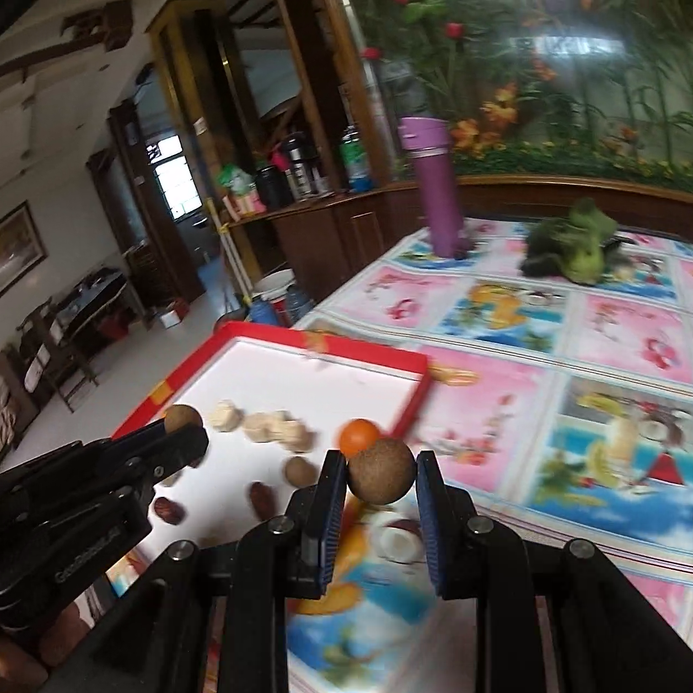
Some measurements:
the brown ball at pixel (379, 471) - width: 0.025 m
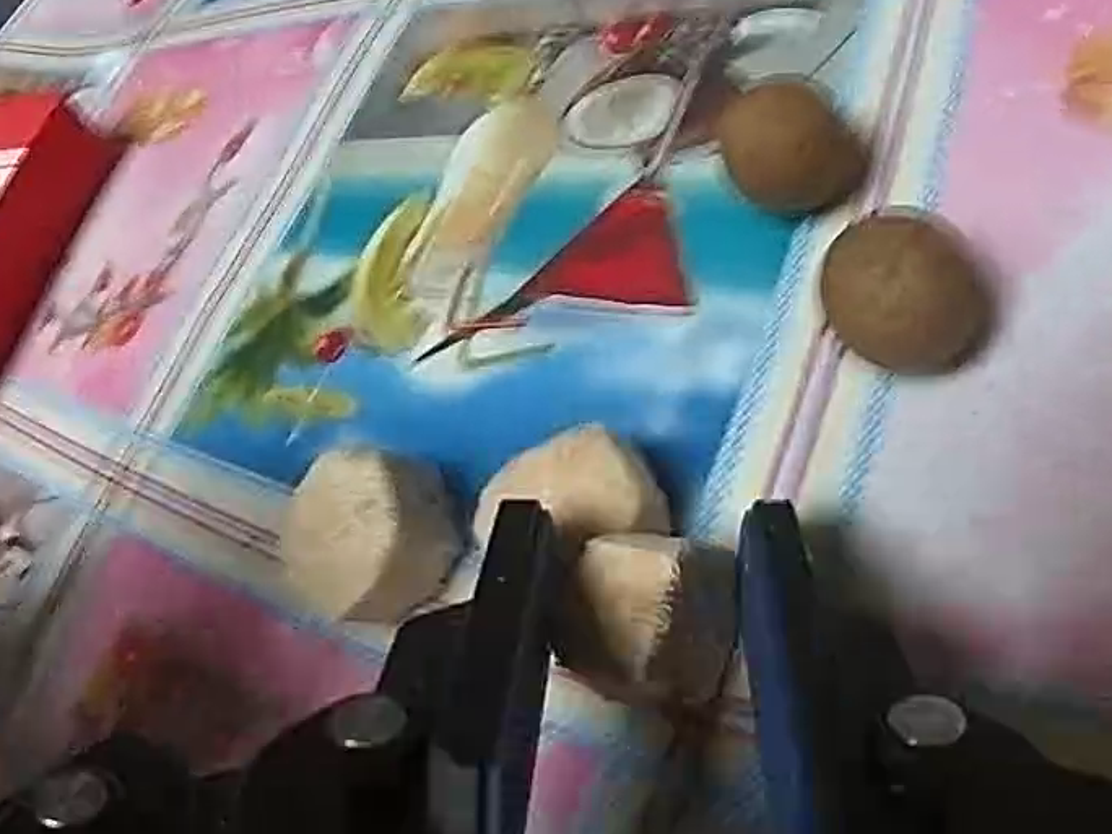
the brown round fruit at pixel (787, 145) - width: 0.019 m
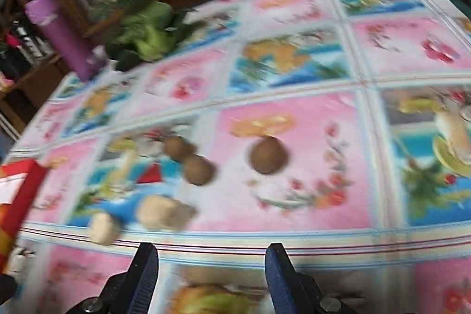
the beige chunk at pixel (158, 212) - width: 0.024 m
